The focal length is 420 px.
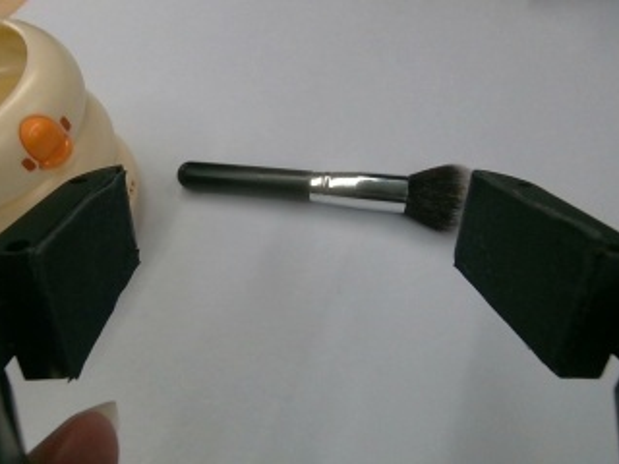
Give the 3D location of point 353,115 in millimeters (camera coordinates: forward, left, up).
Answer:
(273, -27, 75)

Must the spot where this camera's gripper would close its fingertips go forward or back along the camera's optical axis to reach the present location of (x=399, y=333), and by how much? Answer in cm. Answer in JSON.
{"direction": "forward", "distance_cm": 9.7}

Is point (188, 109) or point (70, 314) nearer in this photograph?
point (70, 314)

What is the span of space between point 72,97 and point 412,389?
0.20 metres

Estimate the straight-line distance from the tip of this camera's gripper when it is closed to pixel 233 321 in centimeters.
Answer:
11.8

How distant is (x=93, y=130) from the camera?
0.19m

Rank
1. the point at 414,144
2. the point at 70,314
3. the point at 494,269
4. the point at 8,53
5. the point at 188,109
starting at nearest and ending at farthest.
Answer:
1. the point at 70,314
2. the point at 494,269
3. the point at 8,53
4. the point at 414,144
5. the point at 188,109

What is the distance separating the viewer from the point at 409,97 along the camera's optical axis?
278 millimetres

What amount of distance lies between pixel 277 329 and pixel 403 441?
7.3 cm

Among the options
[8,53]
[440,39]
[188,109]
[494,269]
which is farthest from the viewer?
[440,39]

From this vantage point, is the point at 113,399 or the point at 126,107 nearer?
the point at 113,399

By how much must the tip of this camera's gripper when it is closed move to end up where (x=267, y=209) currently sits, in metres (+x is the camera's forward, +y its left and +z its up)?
(0.133, 0.020, 0.008)

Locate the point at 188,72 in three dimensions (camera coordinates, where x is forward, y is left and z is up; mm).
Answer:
(301, 89, 117)

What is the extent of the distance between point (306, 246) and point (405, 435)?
0.10 m

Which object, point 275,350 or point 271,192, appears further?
point 271,192

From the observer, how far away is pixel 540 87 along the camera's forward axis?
0.28 meters

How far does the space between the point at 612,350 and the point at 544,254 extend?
0.77 inches

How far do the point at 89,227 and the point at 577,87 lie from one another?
30.3 cm

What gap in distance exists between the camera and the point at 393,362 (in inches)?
7.80

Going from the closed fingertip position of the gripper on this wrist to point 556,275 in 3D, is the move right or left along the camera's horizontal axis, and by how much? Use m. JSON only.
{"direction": "right", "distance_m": 0.049}

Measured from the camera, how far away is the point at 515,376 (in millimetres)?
194

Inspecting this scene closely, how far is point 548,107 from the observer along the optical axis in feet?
0.89

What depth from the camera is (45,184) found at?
168mm

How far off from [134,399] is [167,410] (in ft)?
0.06

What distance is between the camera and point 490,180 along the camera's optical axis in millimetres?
96

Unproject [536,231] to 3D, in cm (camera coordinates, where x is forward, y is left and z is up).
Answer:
(8.3, -4.3, 0.0)

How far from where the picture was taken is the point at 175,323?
0.686 ft
